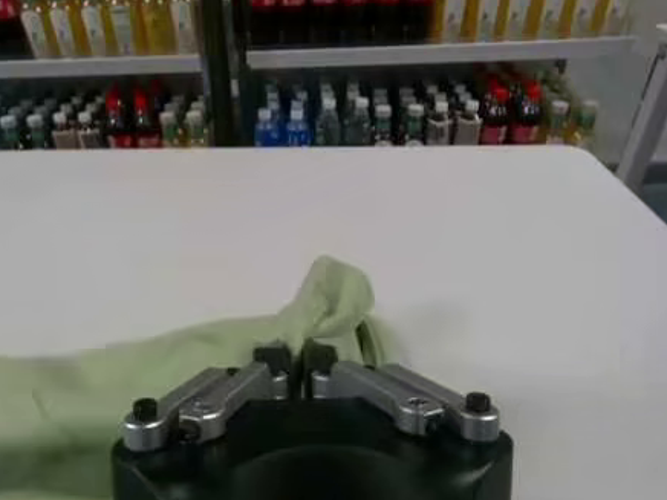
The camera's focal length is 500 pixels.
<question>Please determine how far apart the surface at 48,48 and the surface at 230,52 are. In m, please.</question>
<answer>I get 0.470 m.</answer>
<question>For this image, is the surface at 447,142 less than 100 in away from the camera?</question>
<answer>yes</answer>
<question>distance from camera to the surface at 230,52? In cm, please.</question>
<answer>Looks like 109.6 cm.</answer>
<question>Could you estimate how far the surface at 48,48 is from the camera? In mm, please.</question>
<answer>Somewhere near 1145 mm.</answer>
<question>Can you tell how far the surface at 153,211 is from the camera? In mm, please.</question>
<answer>442 mm.</answer>
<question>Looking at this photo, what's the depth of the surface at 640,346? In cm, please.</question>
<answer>Somewhere near 32.4 cm.</answer>
